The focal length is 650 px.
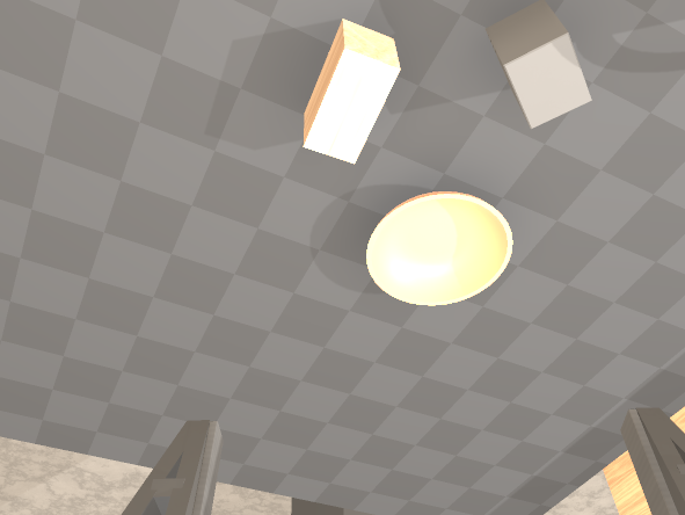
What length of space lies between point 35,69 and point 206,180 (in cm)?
10.3

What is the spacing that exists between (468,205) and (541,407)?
23.0 cm

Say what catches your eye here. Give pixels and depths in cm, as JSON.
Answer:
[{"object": "bowl", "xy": [439, 248], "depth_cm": 41.1}, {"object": "block", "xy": [539, 63], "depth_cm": 28.9}]

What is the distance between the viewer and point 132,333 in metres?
0.46

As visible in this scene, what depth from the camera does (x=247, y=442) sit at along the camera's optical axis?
551 mm

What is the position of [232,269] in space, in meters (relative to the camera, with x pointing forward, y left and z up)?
(0.423, 0.071, -0.008)

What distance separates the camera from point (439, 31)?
0.32m

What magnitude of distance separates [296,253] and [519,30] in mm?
190

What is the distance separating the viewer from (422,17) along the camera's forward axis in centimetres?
31.8

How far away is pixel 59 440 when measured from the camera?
0.54m

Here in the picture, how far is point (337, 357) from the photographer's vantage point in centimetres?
48.3

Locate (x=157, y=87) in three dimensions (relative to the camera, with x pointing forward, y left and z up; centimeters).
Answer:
(33.9, 9.6, 8.8)

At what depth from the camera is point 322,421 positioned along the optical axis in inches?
21.06

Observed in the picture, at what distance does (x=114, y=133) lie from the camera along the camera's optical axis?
1.167ft

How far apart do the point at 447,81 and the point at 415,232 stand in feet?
0.33
